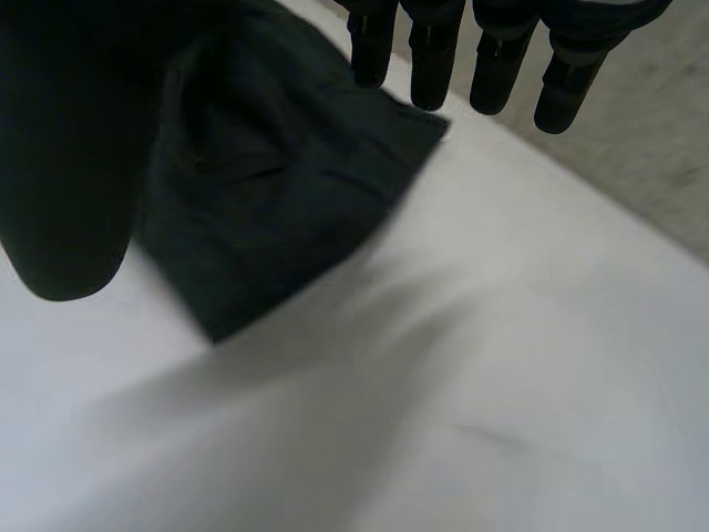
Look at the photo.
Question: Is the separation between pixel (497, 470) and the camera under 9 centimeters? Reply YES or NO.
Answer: NO

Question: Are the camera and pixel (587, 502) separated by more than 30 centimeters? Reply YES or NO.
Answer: NO

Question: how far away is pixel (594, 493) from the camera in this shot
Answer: 21.7 centimeters

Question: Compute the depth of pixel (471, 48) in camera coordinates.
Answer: 66.8 centimeters

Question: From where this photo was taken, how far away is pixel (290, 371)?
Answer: 22.1 centimeters

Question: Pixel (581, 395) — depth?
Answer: 25.9 centimeters

